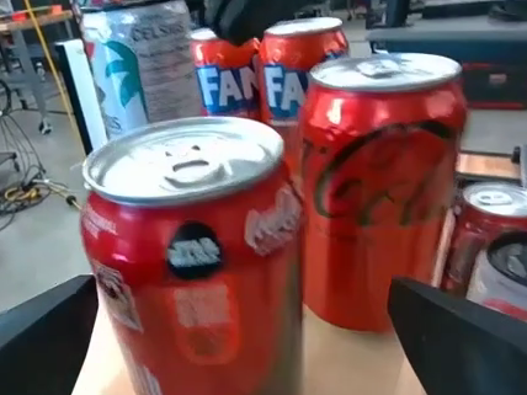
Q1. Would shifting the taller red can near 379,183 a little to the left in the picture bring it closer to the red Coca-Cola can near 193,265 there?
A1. Yes

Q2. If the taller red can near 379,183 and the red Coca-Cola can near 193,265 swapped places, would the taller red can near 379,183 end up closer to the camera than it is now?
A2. Yes

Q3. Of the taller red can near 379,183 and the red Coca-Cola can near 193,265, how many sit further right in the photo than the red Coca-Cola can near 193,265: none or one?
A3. One

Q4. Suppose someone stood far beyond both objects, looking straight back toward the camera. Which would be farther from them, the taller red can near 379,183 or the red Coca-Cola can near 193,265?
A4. The red Coca-Cola can

